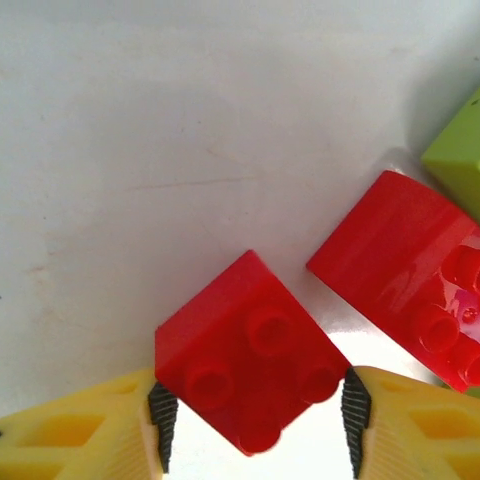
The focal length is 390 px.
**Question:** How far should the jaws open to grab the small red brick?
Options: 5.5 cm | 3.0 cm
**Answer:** 3.0 cm

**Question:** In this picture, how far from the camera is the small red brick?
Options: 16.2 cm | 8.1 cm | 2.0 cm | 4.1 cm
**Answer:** 8.1 cm

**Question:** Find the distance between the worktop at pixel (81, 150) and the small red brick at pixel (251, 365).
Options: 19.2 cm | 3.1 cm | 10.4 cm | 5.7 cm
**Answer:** 5.7 cm

